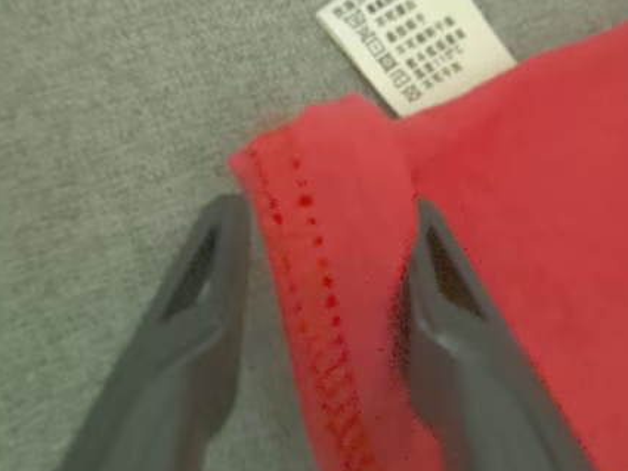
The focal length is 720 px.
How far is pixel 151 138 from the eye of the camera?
0.107 meters

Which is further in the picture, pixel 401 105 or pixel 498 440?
pixel 401 105

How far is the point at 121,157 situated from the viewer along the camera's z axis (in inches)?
4.14

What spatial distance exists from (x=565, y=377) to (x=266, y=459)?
5.1cm

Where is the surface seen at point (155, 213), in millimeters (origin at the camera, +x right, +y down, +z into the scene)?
(-24, -4, 105)

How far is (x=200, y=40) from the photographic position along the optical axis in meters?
0.112

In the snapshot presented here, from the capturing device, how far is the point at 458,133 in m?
0.122

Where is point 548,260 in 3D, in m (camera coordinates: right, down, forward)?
(0.040, 0.004, 0.123)

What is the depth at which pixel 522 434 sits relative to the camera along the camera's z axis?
0.071m

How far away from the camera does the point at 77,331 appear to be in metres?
0.100

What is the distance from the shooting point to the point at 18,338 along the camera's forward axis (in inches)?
3.85

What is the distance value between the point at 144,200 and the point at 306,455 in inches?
1.77

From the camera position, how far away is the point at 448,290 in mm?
91

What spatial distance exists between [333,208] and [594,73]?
6.2cm

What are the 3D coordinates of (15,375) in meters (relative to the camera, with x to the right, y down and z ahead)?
(-0.041, 0.019, 0.097)

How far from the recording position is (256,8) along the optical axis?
4.53 inches

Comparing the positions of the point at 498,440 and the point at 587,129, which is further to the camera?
the point at 587,129

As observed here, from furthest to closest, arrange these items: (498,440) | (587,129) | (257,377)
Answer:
(587,129) > (257,377) > (498,440)

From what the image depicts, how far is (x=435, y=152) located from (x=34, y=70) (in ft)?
0.214

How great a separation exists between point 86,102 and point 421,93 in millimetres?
55

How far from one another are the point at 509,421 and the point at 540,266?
0.180 feet

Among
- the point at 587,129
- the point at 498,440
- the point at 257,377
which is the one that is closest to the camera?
the point at 498,440

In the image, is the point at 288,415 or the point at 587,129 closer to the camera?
the point at 288,415
